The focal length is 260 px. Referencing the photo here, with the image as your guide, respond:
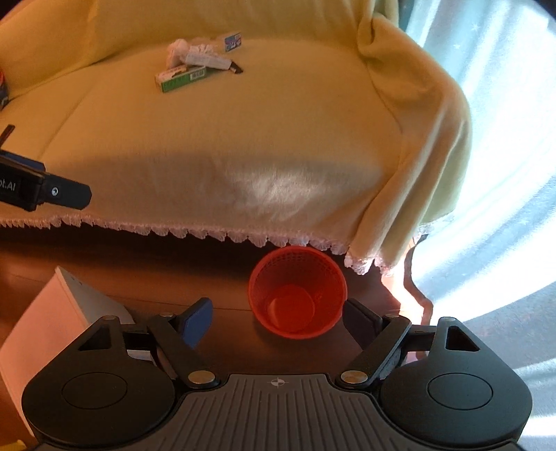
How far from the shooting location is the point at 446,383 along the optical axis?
3.7 centimetres

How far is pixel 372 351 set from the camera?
0.197 feet

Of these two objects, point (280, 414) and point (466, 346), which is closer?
point (280, 414)

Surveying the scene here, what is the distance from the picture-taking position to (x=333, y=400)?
0.040 meters

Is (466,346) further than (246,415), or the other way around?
(466,346)

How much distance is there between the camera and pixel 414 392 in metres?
0.037

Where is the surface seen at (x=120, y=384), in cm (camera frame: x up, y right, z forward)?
(-3.7, -4.0, 3.4)

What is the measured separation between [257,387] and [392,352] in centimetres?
4.1

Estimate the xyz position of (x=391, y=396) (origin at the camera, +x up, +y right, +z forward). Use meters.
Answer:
(-0.038, 0.022, 0.039)

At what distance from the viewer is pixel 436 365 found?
1.78 inches

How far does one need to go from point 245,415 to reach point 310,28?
0.889 meters

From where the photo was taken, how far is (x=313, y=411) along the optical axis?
3.6cm

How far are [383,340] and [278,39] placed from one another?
0.886 meters

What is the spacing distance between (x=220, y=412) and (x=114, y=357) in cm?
3.7

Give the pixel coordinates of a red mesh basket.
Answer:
[297,292]

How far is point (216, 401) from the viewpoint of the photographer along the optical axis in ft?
0.123

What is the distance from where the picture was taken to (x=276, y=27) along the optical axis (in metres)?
0.588
